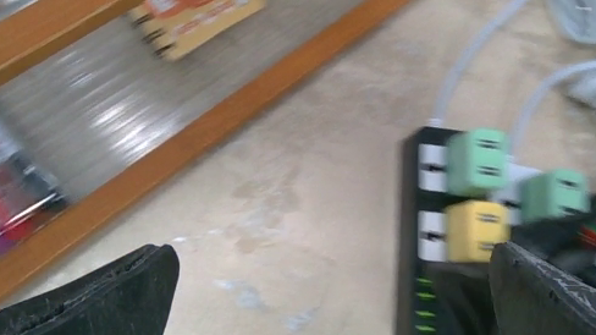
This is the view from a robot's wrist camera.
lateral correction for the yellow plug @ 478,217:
right
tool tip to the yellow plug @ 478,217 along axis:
4.7 inches
